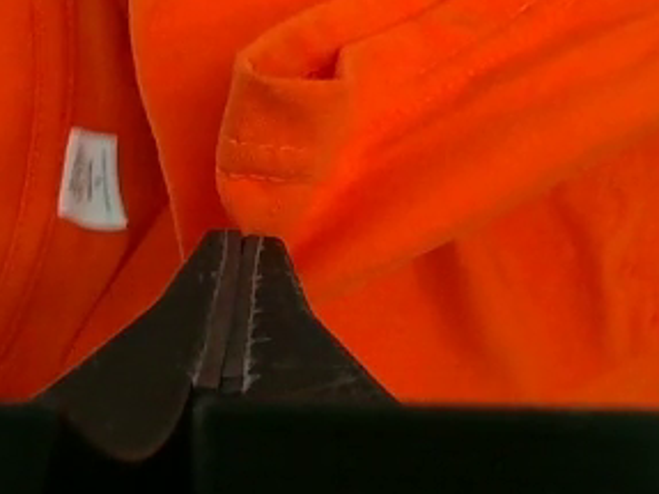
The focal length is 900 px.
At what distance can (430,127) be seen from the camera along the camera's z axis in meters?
0.231

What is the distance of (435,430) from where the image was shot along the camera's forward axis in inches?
1.37

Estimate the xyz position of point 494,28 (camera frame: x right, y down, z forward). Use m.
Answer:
(0.044, -0.058, 0.239)

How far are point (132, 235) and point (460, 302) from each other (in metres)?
0.105

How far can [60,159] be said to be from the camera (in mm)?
259

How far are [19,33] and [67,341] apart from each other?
0.305 ft

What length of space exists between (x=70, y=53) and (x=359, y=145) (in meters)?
0.095

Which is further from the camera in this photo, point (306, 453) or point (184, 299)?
point (184, 299)

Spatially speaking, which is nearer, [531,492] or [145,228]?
[531,492]

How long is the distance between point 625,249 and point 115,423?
26.3 centimetres

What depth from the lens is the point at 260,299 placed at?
0.369ft

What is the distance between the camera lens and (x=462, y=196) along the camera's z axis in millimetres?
230

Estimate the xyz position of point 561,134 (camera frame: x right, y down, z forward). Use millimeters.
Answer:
(61, -30, 240)

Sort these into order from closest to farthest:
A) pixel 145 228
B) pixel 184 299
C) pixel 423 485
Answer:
pixel 423 485 < pixel 184 299 < pixel 145 228

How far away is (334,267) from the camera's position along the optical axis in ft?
0.708

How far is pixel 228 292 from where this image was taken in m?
0.114

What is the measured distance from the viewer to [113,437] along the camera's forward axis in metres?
0.070

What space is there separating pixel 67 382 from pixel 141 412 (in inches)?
0.45

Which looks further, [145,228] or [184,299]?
[145,228]

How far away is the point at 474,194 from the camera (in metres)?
0.231

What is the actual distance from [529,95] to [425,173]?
37mm

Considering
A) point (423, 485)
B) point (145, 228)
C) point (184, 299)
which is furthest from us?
point (145, 228)

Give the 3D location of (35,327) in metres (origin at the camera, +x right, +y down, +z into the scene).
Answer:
(-0.088, 0.024, 0.270)
